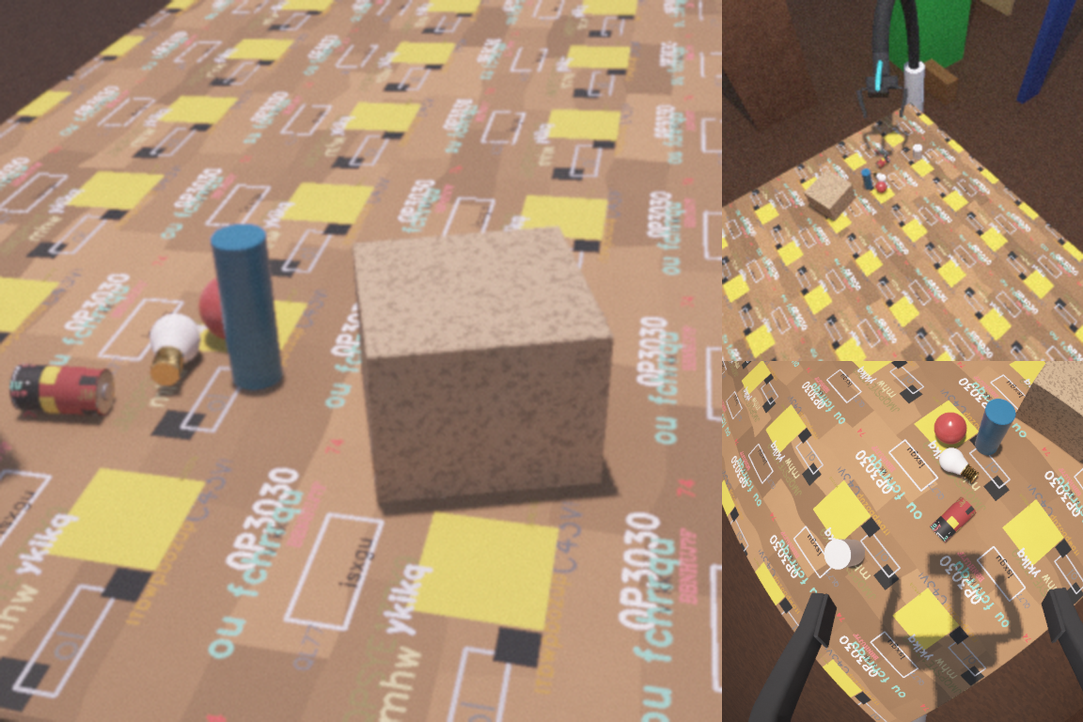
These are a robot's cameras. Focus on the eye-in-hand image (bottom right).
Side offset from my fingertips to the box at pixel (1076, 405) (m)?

From here, 0.148 meters to the right.

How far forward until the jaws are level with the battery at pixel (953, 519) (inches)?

Estimated 5.8 inches.

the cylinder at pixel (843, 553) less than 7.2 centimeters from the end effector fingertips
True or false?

false

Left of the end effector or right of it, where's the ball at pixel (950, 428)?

Right.

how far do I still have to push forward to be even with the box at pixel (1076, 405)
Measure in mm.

Close to 185 millimeters.

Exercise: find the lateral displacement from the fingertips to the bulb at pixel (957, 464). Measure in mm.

Probably 24 millimeters to the right.

